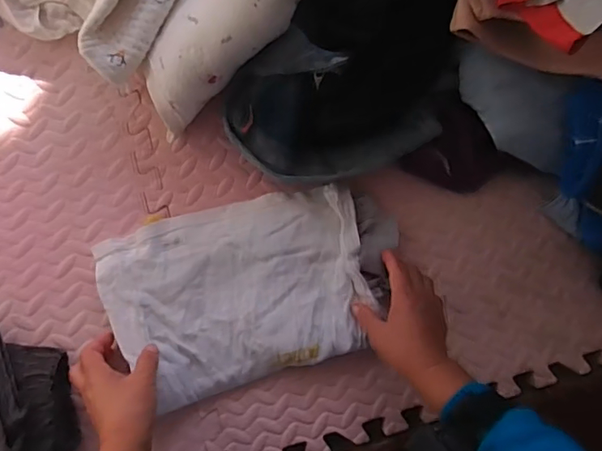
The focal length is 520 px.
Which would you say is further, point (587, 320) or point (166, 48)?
point (587, 320)

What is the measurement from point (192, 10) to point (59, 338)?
1.249ft

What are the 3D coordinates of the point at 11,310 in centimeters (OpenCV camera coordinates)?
(-32.0, 9.4, 57.5)

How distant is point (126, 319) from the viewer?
1.839 ft

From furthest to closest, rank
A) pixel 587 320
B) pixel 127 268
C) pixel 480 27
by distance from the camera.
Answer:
pixel 587 320, pixel 127 268, pixel 480 27

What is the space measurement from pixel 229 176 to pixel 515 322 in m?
0.383

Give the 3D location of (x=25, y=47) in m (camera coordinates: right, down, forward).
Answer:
(-0.316, -0.204, 0.595)

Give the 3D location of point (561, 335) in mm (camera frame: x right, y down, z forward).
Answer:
(314, 132, 630)

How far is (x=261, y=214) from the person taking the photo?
59.6cm

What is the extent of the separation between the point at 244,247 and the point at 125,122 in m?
0.204

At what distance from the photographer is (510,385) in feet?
2.015

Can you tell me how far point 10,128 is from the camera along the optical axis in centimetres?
59.6

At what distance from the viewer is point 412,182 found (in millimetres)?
621

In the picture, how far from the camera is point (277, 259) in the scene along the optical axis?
589 mm

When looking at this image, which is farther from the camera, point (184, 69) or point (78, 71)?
point (78, 71)

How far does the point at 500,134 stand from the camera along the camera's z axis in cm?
58.7

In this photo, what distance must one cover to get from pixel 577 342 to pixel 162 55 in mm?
580

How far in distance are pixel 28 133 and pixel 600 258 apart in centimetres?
68.2

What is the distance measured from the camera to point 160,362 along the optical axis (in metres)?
0.549

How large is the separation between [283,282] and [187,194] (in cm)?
15.4

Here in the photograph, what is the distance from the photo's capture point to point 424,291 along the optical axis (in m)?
0.561

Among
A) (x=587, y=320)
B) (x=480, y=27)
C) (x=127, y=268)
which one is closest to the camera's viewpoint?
(x=480, y=27)
